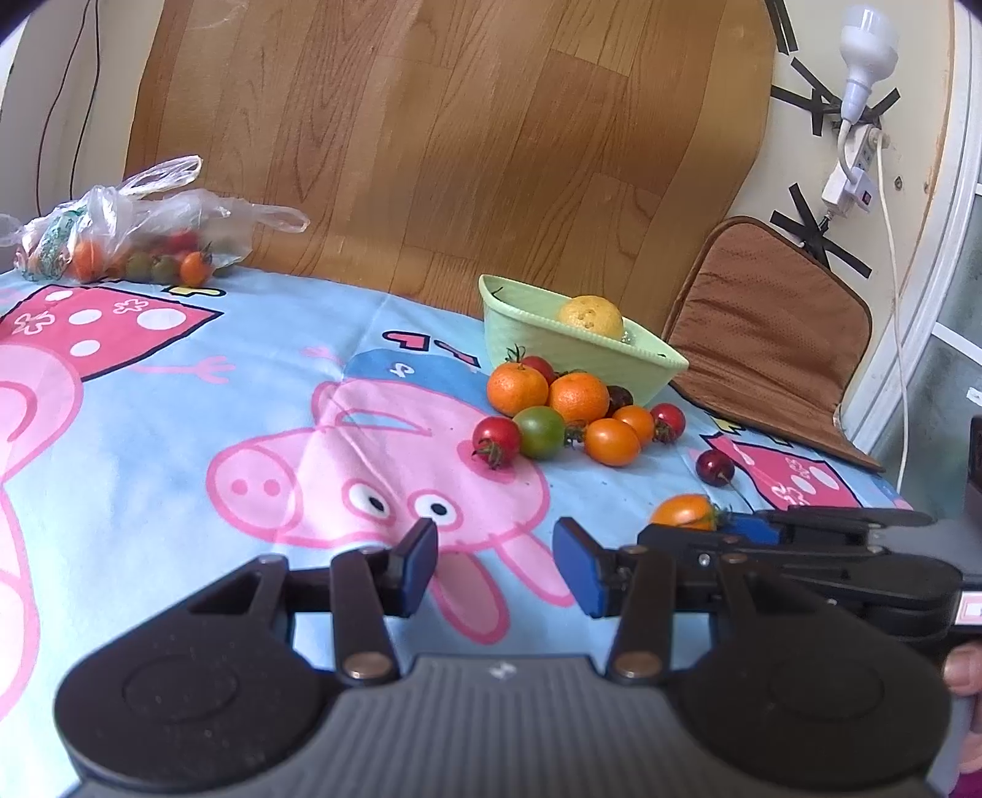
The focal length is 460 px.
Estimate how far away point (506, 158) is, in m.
0.424
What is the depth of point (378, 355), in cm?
30.9
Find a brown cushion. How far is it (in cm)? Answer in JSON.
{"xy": [772, 333], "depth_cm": 53.6}
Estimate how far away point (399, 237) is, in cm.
47.2
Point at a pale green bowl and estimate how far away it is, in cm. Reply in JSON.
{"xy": [520, 314], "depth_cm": 30.3}
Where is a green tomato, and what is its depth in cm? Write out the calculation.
Location: (540, 425)
Endpoints: (535, 406), (547, 459)
Size in the image = √((547 - 535)² + (459 - 406)²) = 54 px
Real size ≈ 2.9 cm
Depth = focal length × real size / size in the image = 460 × 2.9 / 54 = 24.7 cm
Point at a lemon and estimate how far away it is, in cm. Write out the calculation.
Location: (595, 314)
Endpoints: (564, 304), (623, 323)
Size in the image = √((623 - 564)² + (323 - 304)²) = 62 px
Real size ≈ 6.0 cm
Depth = focal length × real size / size in the image = 460 × 6.0 / 62 = 44.5 cm
